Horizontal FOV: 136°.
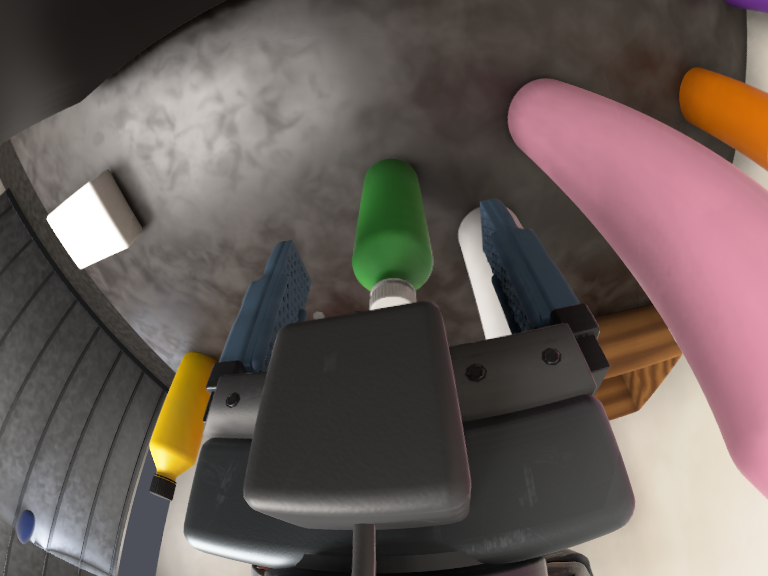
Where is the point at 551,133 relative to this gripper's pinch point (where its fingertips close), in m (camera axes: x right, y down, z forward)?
(0.099, -0.072, 0.007)

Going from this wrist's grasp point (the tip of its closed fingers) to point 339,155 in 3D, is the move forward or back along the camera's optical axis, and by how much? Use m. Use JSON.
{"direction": "forward", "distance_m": 0.106}

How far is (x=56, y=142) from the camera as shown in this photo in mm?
215

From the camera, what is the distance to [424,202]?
29.3 cm

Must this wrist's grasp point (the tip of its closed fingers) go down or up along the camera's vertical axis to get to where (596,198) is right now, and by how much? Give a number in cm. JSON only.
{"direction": "up", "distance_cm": 2.1}

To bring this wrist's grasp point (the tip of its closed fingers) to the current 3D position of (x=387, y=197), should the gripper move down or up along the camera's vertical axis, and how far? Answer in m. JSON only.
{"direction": "up", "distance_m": 0.036}

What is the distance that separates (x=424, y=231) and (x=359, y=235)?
3.9 centimetres

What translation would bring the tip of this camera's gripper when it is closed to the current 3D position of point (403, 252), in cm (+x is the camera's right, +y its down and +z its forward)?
(0.8, 0.3, 1.6)

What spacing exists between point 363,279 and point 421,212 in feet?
0.203

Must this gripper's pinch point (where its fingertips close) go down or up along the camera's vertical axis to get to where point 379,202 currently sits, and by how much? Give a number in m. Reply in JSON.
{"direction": "up", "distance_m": 0.032}

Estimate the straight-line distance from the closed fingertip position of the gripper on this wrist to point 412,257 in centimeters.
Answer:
2.3

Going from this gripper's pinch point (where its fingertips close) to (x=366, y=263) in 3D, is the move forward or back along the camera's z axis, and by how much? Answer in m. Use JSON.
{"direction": "forward", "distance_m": 0.021}

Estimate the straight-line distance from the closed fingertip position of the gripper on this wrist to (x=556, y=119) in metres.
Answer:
0.129

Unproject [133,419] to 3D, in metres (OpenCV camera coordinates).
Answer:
(-2.122, 1.114, 2.016)

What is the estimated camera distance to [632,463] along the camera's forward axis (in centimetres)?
52.4

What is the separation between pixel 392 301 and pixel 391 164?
5.60 inches

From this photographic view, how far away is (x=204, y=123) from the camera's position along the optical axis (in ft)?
0.769

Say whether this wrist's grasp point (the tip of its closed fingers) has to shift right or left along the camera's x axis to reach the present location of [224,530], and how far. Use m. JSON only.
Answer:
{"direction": "left", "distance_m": 0.035}

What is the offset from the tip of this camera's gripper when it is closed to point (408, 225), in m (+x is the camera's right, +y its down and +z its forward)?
(0.011, -0.013, 0.024)

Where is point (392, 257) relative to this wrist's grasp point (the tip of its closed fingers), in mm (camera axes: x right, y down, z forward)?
(2, 6, 15)
